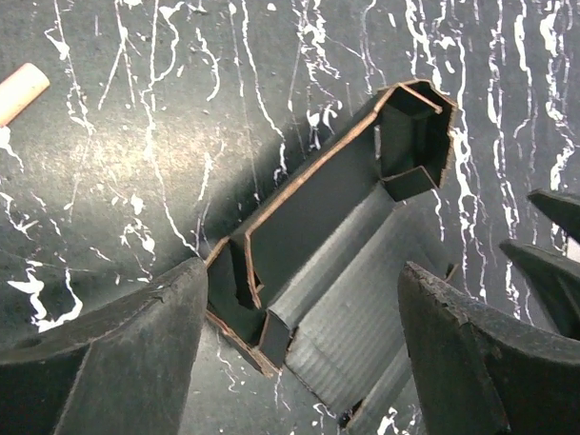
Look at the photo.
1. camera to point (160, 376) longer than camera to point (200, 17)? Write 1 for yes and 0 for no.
0
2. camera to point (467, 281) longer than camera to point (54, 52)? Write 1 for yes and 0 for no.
1
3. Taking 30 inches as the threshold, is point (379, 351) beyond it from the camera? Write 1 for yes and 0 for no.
0
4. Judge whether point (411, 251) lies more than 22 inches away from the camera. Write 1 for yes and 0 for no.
0
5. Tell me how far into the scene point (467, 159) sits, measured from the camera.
It's about 13.8 inches away.
